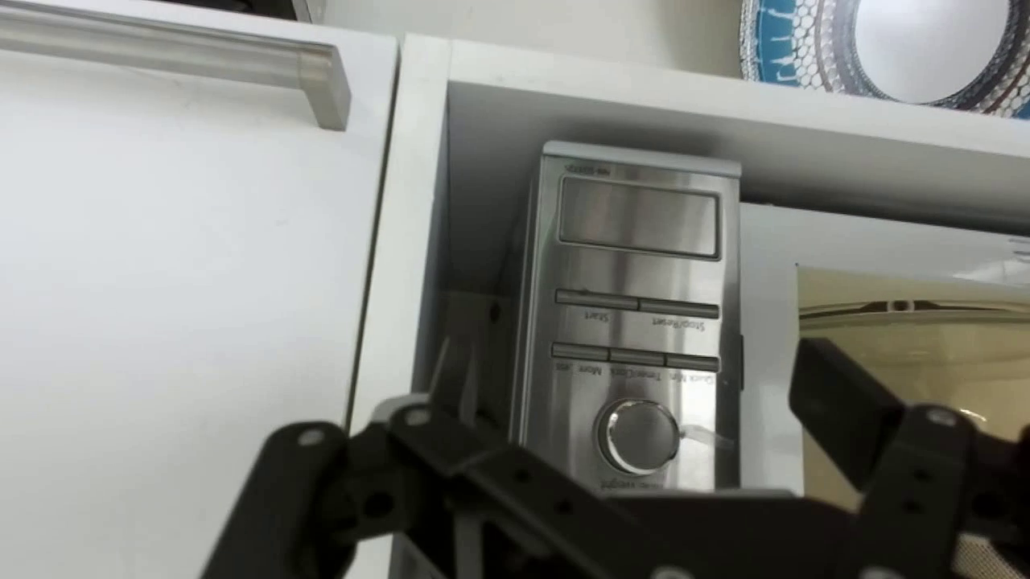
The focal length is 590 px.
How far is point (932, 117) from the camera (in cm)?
25.6
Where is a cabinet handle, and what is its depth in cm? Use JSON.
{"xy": [69, 33], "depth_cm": 19.2}
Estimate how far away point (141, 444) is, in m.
0.199
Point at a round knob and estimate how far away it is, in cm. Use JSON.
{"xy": [638, 429], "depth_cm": 22.0}
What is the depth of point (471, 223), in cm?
39.8
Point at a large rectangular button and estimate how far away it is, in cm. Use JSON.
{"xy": [563, 351], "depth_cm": 23.0}
